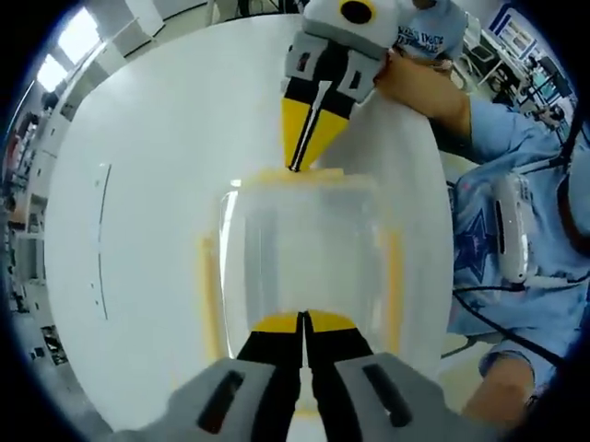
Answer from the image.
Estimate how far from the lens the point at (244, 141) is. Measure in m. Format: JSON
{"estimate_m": 0.222}
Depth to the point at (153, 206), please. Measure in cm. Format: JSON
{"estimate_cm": 20.9}
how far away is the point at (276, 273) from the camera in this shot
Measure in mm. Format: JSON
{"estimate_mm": 199}
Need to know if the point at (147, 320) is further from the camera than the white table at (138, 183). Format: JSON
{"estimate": false}
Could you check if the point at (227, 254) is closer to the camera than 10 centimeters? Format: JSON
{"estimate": false}
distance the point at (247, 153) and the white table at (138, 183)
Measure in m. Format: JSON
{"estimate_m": 0.182}
